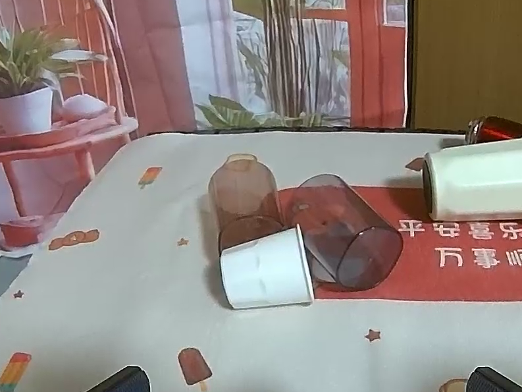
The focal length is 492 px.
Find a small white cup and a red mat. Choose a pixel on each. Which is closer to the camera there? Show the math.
Small white cup: at (264, 268), depth ≈ 37.5 cm
Red mat: at (502, 259), depth ≈ 44.1 cm
Comparison: 37.5 < 44.1
Closer to the camera: small white cup
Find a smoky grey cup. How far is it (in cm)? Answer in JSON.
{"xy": [350, 239], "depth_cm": 38.4}
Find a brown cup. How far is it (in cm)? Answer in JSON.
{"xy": [245, 197], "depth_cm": 43.2}
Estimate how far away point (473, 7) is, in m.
0.67
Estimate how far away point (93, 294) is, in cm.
43.0
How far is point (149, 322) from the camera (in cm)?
40.1
